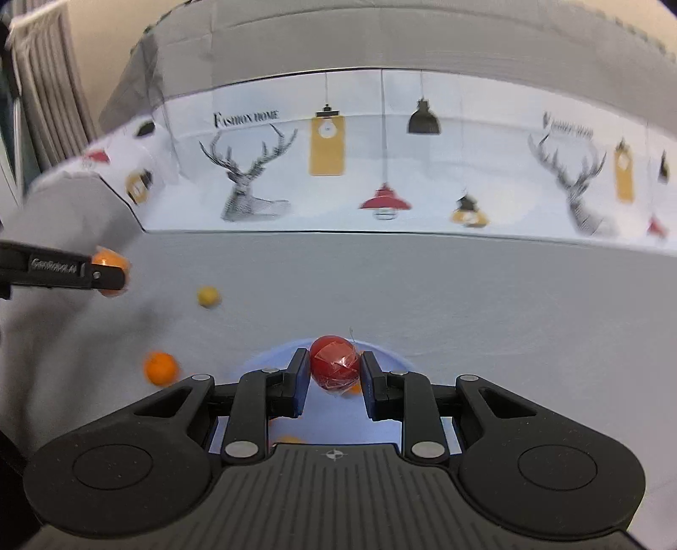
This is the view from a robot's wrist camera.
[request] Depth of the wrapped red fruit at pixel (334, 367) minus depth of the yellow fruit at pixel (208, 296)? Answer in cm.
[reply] -23.3
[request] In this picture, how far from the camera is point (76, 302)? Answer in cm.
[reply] 35.3
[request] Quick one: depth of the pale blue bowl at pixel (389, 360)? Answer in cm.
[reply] 28.0
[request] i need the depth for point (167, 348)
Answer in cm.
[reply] 33.1
